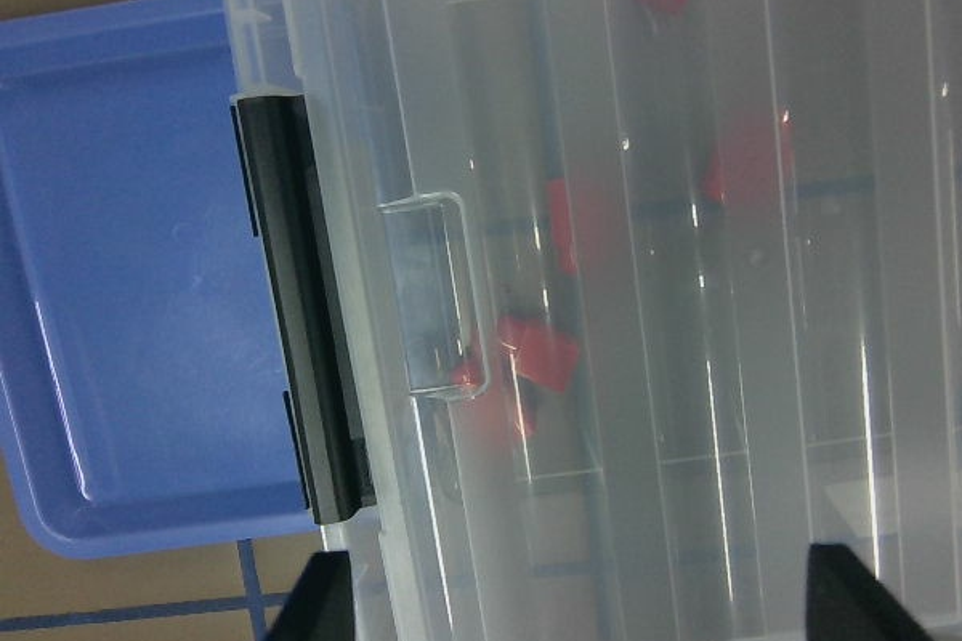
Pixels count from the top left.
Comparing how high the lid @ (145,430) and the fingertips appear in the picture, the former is higher.
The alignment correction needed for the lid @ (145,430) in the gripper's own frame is 25 centimeters left and 6 centimeters down.
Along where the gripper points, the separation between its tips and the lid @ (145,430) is 31 centimeters.
